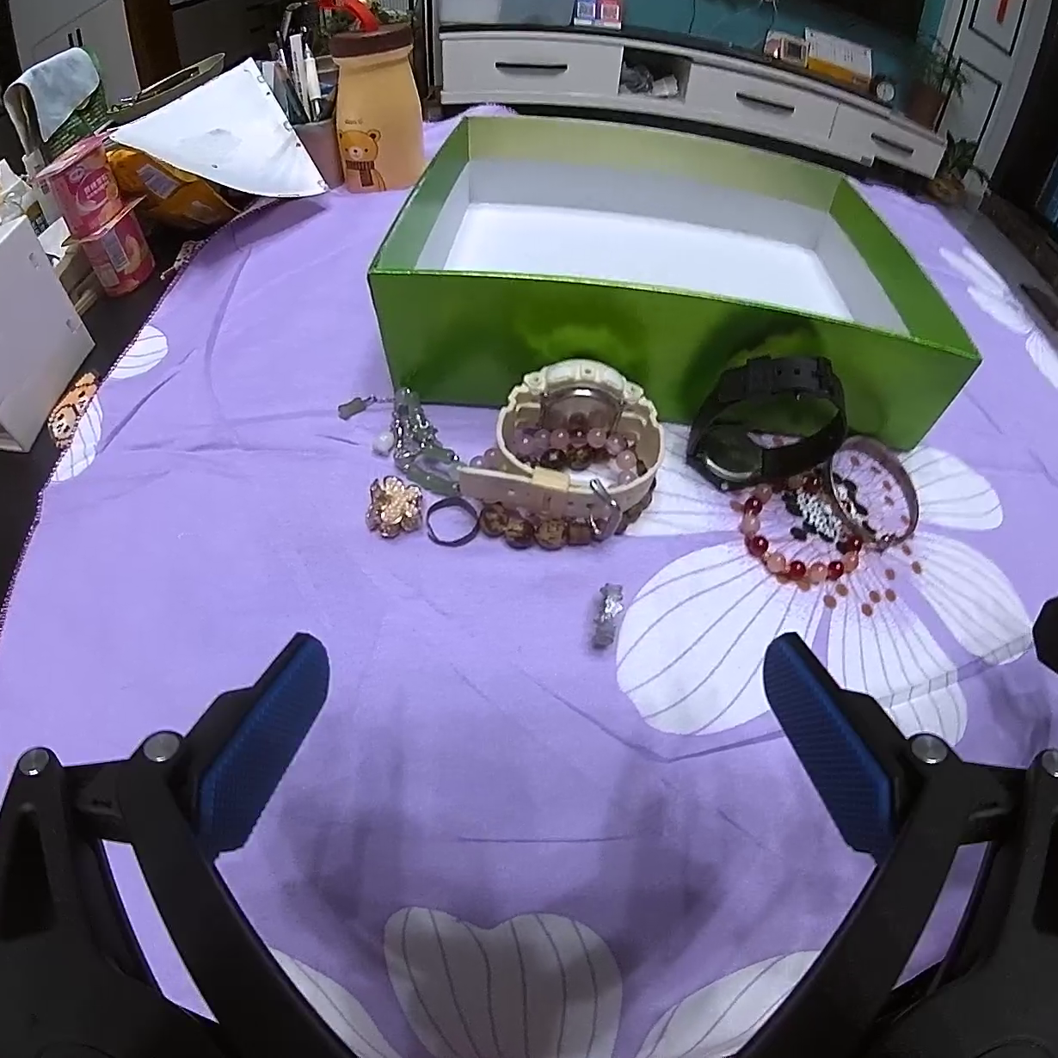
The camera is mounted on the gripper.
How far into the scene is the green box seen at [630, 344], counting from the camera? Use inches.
8.0 inches.
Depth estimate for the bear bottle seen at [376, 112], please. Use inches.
12.2 inches.
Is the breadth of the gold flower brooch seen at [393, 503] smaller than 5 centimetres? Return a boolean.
True
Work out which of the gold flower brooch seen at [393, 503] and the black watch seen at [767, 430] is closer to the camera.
The gold flower brooch.
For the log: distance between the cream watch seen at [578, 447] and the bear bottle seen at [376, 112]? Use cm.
31.2 centimetres.
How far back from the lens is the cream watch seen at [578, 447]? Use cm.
21.9 centimetres.
